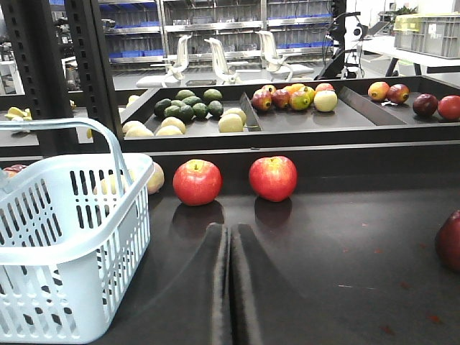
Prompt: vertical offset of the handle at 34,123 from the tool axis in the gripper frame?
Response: 0.038 m down.

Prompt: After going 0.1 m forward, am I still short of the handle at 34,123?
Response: Yes.

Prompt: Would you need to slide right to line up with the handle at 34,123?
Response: No.

